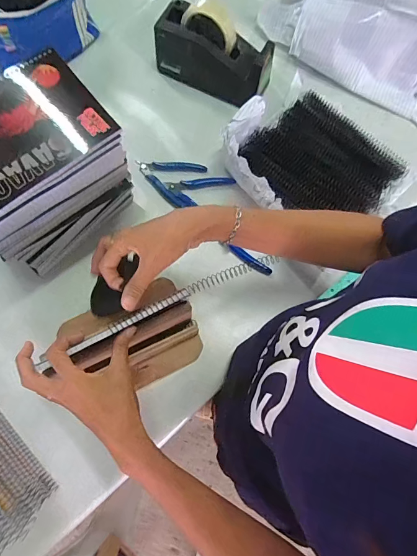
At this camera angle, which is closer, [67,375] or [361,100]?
[67,375]

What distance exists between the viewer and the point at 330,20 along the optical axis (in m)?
0.598

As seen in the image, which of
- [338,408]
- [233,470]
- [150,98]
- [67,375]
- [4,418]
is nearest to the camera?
[338,408]

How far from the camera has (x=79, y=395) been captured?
1.143 ft

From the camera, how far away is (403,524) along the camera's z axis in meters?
0.184

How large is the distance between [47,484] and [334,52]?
32.03 inches

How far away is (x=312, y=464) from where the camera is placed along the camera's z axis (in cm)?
24.6

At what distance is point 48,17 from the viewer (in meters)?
0.526

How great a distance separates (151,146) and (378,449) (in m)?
0.558

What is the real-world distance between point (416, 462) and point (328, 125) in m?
0.569

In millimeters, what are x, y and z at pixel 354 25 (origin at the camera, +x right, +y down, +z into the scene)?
(235, -414, 594)

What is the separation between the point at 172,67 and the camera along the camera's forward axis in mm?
613

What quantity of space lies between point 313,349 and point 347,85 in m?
0.543

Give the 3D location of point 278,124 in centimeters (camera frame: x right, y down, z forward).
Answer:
(11.9, -26.7, 61.6)

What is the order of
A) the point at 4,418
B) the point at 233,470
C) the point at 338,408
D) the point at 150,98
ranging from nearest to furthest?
the point at 338,408 < the point at 233,470 < the point at 4,418 < the point at 150,98

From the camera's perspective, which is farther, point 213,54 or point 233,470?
point 213,54

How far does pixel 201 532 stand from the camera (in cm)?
32.5

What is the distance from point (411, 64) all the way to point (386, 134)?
11.2 cm

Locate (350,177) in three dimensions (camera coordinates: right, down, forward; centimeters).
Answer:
(22.7, -16.3, 58.4)

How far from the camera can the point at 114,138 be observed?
0.376 meters

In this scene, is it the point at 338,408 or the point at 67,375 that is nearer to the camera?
the point at 338,408

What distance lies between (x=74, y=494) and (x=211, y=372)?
252 millimetres

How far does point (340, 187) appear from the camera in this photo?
1.896 feet
